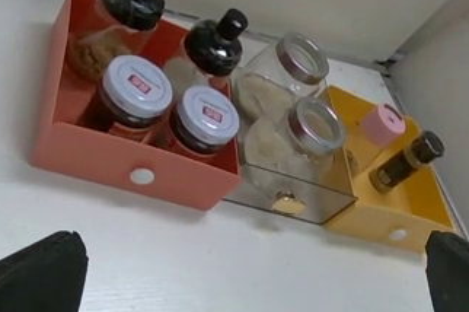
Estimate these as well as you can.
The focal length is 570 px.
Question: What left-right shift would put the TCP in line with the orange tray located at column 66, row 149? Reply in plain English.
Answer: I need to move sideways to line up with the orange tray located at column 66, row 149, and the move is 17.3 cm left.

